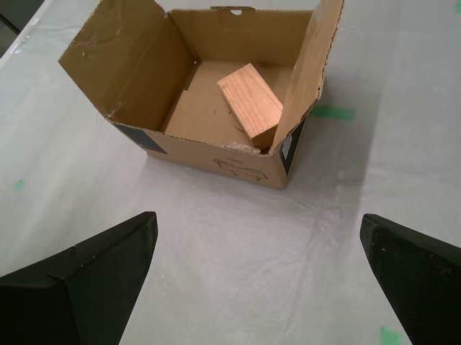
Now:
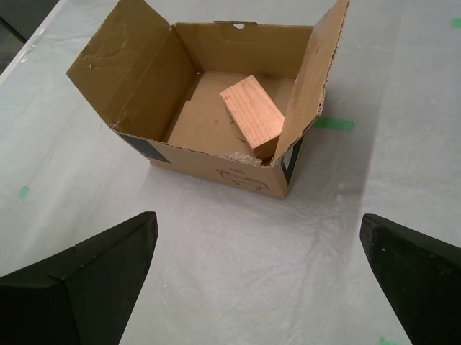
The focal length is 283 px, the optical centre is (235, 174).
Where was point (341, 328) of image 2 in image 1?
[340, 318]
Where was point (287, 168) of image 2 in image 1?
[285, 158]
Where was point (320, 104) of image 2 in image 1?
[319, 88]
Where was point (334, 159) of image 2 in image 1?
[334, 149]
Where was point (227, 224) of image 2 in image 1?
[225, 215]
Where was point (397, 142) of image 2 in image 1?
[399, 131]
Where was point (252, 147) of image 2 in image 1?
[250, 137]
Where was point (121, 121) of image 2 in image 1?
[116, 111]
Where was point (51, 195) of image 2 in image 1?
[47, 188]
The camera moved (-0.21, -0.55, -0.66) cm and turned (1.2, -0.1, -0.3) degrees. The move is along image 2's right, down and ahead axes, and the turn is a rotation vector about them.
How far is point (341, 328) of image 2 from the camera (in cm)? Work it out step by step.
In image 1: (340, 318)
Lens distortion: small
Without the rotation = (340, 318) rotated by (-1.2, 0.1, 0.3) degrees = (341, 326)
Shift in y = 326 - 328 = -2 px, too small to triangulate
Estimated depth ≈ 30.2 cm
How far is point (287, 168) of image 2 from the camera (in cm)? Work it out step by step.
In image 1: (285, 158)
Lens distortion: small
Without the rotation = (285, 158) rotated by (-1.2, 0.1, 0.3) degrees = (286, 164)
Shift in y = 164 - 168 = -4 px, too small to triangulate
Estimated depth ≈ 33.9 cm
